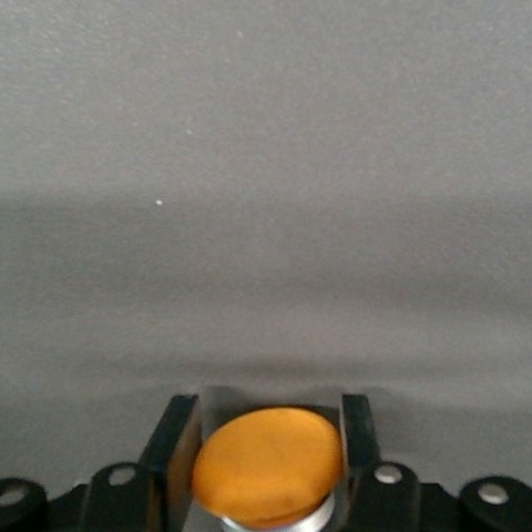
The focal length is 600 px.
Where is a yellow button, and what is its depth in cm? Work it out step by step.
Position in the image: (269, 466)
Edges: (267, 410), (267, 528)
Apparent size = 528 − 410 = 118 px
Real size ≈ 2.9 cm
Distance from the camera = focal length × real size ÷ apparent size = 600 × 2.9 ÷ 118 = 14.7 cm
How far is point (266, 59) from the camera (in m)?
0.147
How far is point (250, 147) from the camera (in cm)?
15.1
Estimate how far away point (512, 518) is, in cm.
10.1
